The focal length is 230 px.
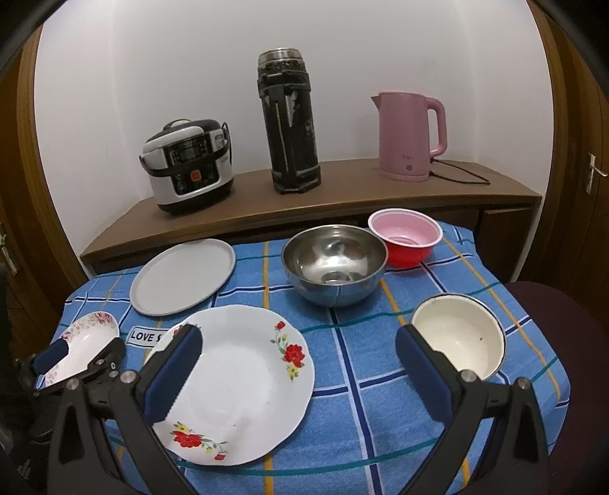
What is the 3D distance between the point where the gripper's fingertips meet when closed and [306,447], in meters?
0.12

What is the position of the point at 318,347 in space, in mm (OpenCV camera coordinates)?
(22, 92, 236)

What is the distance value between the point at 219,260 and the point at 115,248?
0.30m

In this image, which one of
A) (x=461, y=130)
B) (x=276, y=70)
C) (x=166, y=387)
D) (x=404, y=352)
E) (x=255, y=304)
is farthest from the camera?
(x=461, y=130)

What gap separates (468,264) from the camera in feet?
0.99

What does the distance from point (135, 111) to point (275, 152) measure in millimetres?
626

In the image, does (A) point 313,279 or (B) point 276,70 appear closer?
(A) point 313,279

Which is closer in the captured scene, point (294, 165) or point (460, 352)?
point (460, 352)

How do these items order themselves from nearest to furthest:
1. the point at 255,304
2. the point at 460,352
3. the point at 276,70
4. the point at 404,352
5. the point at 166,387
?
the point at 166,387 → the point at 404,352 → the point at 460,352 → the point at 255,304 → the point at 276,70

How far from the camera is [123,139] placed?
0.60 metres

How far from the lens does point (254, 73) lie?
22.16 inches

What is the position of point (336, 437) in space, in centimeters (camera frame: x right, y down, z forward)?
(3.2, 14.6, 15.0)

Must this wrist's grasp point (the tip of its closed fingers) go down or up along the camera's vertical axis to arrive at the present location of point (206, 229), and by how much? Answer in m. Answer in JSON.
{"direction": "up", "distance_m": 0.098}

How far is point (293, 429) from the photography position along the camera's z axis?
14.0 centimetres

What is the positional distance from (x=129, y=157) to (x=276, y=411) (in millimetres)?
940

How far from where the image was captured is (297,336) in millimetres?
217

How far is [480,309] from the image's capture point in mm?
183

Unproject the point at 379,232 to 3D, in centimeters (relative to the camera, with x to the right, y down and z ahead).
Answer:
(13.4, -4.5, 36.2)

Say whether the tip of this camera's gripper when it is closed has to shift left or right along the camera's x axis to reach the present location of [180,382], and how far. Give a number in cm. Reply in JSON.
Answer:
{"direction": "left", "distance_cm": 5.1}

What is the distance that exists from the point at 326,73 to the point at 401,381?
0.83 meters

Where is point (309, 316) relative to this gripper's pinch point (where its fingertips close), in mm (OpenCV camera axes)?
(13, 30, 146)

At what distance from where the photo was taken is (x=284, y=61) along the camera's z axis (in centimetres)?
34.0

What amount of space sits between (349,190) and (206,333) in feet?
1.29

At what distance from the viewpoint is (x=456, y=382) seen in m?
0.06

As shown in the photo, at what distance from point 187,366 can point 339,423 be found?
0.14 meters

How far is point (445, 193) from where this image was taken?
17.15 inches

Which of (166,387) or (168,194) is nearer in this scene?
(166,387)
